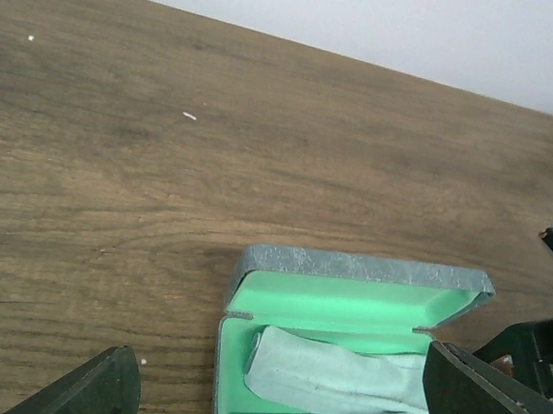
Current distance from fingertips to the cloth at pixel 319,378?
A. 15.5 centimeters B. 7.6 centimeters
A.
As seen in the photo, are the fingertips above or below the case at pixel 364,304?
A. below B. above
A.
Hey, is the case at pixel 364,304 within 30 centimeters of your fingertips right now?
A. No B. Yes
B.
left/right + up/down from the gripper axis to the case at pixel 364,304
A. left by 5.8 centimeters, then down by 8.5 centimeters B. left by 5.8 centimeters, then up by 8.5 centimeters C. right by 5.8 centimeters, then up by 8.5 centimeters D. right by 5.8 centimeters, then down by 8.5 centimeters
D.
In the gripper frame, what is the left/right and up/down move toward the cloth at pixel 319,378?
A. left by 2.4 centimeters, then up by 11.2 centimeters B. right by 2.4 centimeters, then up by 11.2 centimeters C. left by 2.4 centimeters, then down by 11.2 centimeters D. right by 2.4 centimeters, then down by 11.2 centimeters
D.
